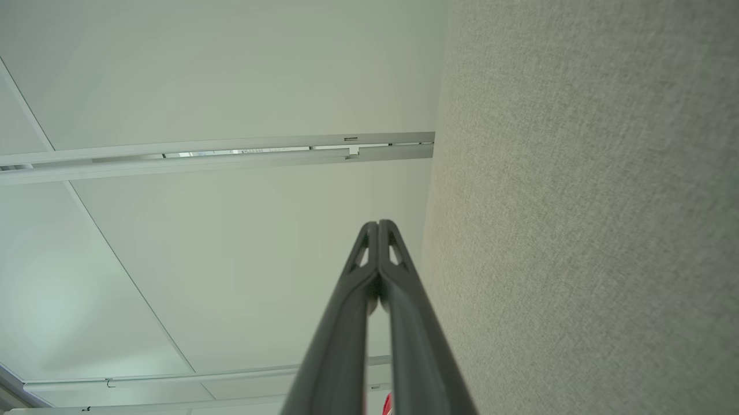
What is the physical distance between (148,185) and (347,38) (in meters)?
0.625

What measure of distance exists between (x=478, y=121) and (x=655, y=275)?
18.8 cm

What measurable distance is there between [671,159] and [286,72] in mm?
687

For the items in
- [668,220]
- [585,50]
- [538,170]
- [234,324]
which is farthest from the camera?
[234,324]

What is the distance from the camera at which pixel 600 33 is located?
13.9 centimetres

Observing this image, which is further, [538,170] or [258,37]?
[258,37]

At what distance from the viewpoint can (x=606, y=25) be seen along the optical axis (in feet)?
0.444

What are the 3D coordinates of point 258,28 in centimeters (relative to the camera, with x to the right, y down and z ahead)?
(-23.7, -38.1, 60.0)

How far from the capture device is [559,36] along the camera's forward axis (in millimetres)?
166

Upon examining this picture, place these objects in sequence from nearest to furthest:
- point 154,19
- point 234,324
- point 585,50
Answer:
point 585,50 → point 154,19 → point 234,324

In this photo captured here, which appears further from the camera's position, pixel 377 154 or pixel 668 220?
pixel 377 154

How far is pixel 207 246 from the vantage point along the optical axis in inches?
32.58

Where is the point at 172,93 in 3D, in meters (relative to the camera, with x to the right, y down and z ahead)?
(-0.454, -0.260, 0.645)

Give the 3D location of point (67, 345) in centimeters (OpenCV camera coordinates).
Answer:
(-109.0, 50.5, 96.2)

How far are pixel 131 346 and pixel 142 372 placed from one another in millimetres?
167

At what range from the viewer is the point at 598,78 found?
0.467ft

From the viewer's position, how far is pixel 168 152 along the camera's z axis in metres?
0.701

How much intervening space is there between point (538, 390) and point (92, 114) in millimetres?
958

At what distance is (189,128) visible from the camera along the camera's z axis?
687mm

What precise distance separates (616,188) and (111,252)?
1.096m

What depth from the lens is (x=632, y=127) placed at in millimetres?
127

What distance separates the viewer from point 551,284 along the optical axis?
18.4 centimetres

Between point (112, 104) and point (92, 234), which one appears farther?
point (92, 234)
